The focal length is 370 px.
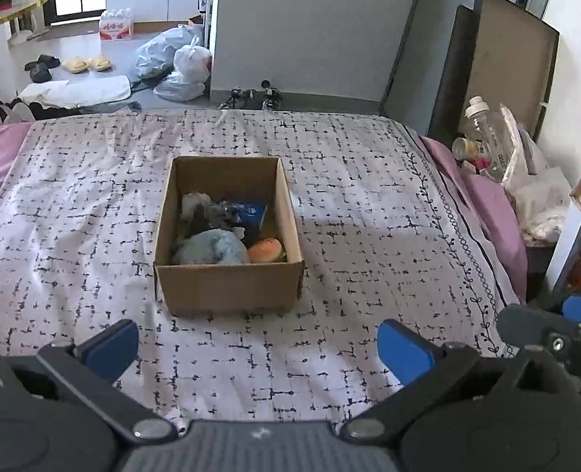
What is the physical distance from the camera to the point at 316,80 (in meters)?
1.711

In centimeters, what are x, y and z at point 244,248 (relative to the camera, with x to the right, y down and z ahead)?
(-5.4, 1.5, 42.4)

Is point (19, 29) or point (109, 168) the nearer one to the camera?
point (109, 168)

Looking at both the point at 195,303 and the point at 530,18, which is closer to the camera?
the point at 195,303

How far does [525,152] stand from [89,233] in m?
0.941

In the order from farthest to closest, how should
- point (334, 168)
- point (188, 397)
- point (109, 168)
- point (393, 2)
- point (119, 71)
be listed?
point (119, 71), point (393, 2), point (334, 168), point (109, 168), point (188, 397)

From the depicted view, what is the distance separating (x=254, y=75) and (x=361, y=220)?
1.301m

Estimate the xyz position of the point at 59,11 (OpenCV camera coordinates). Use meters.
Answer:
(-2.006, -2.029, 2.279)

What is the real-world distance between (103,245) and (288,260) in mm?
266

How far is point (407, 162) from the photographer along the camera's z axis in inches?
28.10

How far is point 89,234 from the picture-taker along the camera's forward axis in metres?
0.479

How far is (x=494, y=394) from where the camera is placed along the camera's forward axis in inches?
2.58

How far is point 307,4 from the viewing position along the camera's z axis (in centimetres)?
139.9

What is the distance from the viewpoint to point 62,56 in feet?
6.246

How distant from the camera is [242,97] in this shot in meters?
1.556

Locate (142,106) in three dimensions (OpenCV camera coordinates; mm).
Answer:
(-699, -628, 1564)

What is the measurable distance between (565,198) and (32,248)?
112.0 cm

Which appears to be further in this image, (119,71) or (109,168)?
(119,71)

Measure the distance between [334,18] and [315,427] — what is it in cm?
177.0

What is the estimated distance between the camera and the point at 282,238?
0.478 meters

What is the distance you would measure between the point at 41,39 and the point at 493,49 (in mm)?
3108

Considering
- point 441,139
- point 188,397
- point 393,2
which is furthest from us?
point 393,2

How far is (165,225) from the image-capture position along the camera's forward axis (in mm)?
409
